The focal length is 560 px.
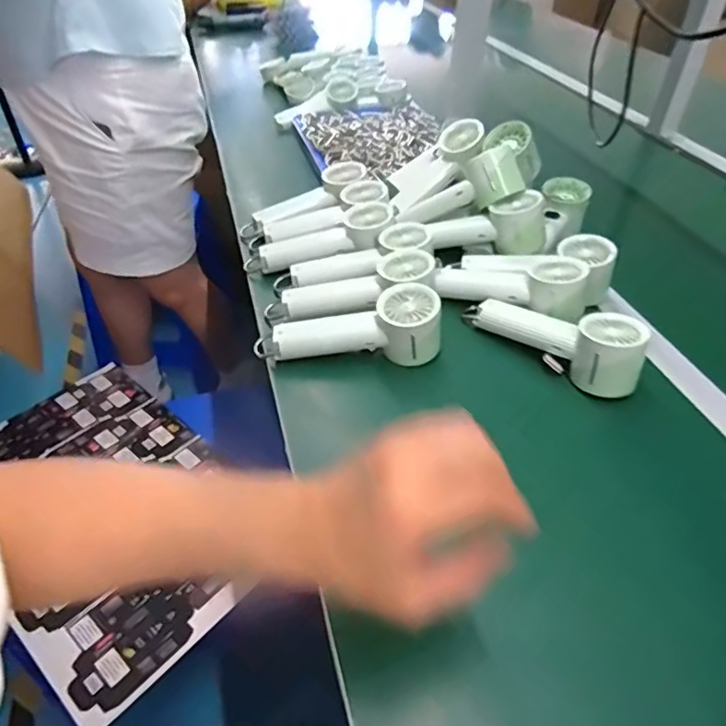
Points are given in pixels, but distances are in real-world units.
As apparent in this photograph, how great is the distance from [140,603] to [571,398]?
0.716 metres

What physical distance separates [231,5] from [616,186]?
165.7 cm

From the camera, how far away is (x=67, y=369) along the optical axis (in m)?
1.804

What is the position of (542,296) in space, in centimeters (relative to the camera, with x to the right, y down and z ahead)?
(19.4, -7.2, 60.2)

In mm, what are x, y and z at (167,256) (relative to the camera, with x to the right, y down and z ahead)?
(-400, -217, 1135)

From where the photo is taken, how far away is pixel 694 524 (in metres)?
0.494

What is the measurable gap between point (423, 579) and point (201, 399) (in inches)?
41.25

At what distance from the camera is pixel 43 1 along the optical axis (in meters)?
0.760

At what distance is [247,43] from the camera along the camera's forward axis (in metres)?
1.914

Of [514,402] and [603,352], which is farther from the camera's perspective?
[514,402]

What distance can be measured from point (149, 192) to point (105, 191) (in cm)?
7.5

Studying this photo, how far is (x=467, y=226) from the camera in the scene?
2.264 ft

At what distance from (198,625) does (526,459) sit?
581 mm

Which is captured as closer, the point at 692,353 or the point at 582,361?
the point at 582,361

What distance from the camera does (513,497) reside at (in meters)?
0.313

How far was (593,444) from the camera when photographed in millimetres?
550

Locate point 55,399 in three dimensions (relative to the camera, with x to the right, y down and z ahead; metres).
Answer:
(-0.661, 0.078, 1.197)

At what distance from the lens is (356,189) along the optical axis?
29.98 inches

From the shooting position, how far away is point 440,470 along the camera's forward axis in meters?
0.304

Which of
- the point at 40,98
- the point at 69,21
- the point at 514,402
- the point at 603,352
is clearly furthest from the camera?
the point at 40,98

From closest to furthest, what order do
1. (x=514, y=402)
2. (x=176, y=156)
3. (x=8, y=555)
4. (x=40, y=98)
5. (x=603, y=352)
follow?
(x=8, y=555) < (x=603, y=352) < (x=514, y=402) < (x=40, y=98) < (x=176, y=156)

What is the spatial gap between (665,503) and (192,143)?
0.940 meters

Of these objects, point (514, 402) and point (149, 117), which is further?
point (149, 117)
